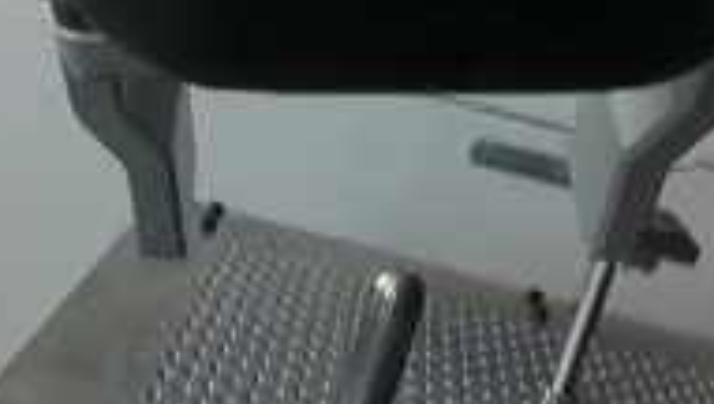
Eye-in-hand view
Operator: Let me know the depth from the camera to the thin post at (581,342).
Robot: approximately 584 mm
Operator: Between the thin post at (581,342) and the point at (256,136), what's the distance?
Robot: approximately 665 mm
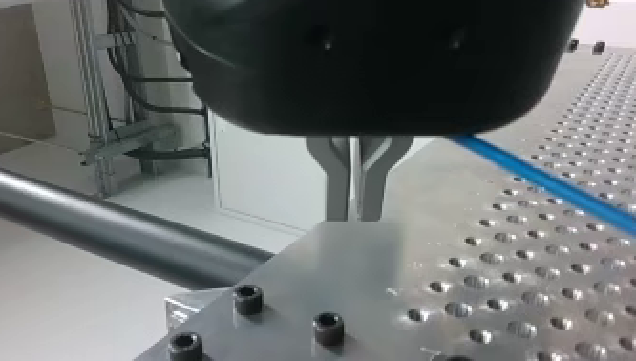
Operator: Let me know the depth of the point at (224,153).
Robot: approximately 1737 mm
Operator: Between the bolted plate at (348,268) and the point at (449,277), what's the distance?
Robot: approximately 37 mm
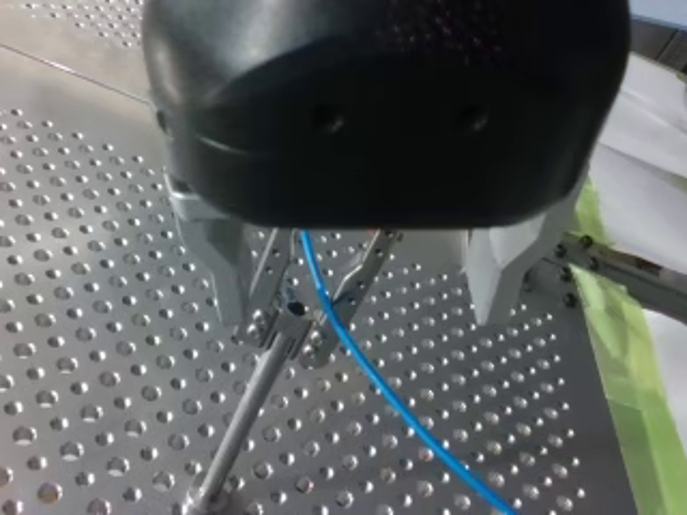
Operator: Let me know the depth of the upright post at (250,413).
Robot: approximately 232 mm
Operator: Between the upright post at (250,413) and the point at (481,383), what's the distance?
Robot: approximately 196 mm
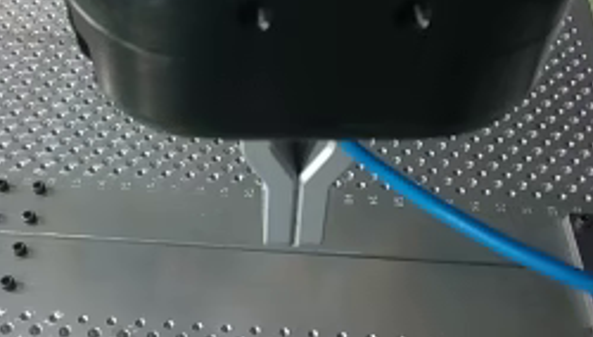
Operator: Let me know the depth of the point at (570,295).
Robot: approximately 535 mm
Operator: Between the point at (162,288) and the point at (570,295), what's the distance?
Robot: approximately 294 mm
